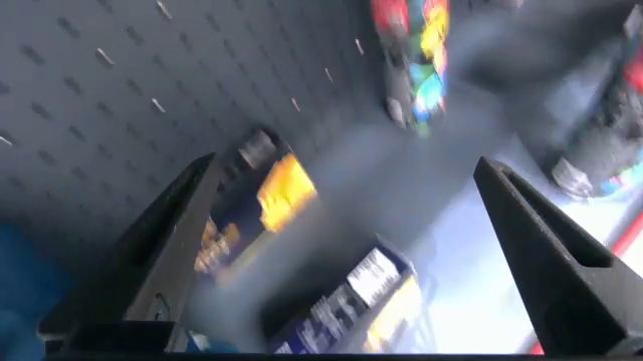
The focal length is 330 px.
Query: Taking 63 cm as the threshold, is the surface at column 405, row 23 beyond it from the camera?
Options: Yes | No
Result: No
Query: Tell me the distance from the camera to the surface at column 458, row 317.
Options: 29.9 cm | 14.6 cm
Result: 29.9 cm
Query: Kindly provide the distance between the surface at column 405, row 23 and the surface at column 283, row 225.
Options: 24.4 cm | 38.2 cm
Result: 24.4 cm
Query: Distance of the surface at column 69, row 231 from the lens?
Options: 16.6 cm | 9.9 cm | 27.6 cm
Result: 27.6 cm
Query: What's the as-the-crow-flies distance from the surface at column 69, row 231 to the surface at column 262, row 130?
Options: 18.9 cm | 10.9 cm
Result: 18.9 cm
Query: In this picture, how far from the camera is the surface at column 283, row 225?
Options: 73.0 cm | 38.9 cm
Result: 38.9 cm
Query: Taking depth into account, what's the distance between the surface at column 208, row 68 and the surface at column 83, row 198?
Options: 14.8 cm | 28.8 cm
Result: 14.8 cm
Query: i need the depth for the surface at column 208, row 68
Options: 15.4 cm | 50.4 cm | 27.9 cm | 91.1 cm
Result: 27.9 cm
